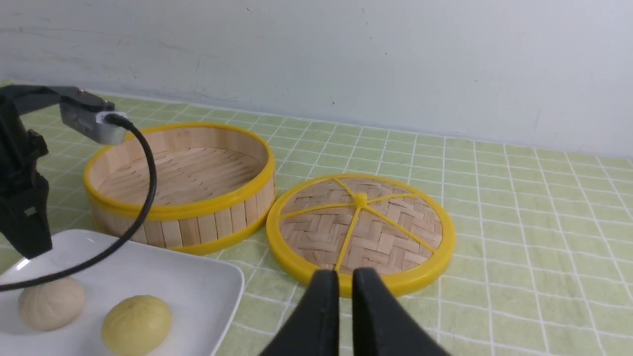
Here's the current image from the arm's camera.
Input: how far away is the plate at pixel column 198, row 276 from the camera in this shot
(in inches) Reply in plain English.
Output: Looking through the camera, the plate at pixel column 198, row 276 is about 18.5 inches away.
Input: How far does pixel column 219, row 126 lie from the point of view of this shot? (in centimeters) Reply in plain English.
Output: The distance from the camera to pixel column 219, row 126 is 65.3 centimeters.
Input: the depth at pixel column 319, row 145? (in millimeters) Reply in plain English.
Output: Pixel column 319, row 145 has a depth from the camera of 768 millimeters.
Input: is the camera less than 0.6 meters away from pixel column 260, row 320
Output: Yes
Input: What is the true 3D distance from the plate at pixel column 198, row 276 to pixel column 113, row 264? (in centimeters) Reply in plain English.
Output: Pixel column 113, row 264 lies at a distance from the plate at pixel column 198, row 276 of about 9.8 centimeters.
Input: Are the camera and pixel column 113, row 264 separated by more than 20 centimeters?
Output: Yes
